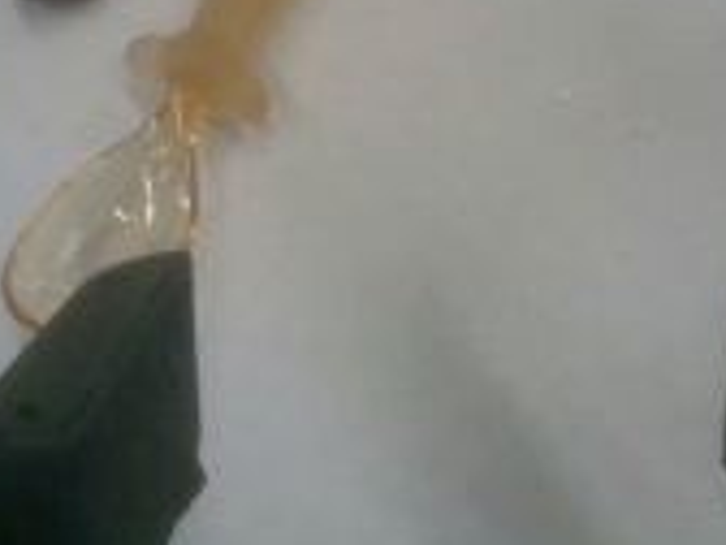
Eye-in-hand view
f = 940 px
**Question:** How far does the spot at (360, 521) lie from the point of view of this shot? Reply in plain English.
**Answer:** Seen from the camera, the spot at (360, 521) lies at a depth of 156 millimeters.

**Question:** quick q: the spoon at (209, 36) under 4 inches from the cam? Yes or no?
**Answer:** No.

